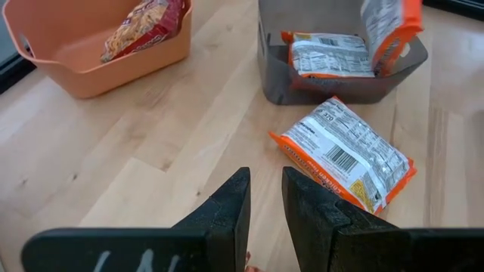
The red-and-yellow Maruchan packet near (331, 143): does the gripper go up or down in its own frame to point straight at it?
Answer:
down
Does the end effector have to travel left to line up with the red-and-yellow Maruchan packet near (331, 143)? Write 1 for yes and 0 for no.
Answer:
0
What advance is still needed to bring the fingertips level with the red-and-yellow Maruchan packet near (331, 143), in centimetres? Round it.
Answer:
16 cm
